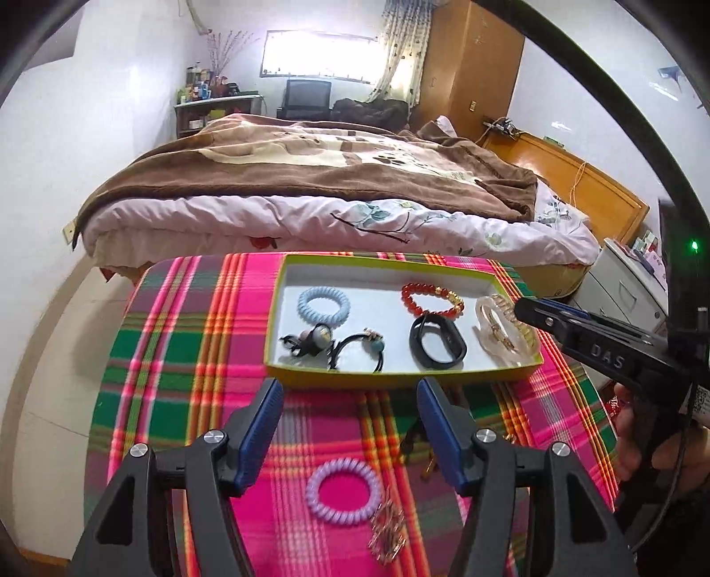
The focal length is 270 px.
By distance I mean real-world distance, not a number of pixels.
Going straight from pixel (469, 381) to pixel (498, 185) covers 116.0 cm.
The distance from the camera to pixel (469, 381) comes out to 23.6 cm.
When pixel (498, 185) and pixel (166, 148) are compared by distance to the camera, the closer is pixel (166, 148).
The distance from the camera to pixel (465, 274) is 33.7 cm.
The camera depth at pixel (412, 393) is 23.5 cm.
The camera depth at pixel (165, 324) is 23.9 cm.
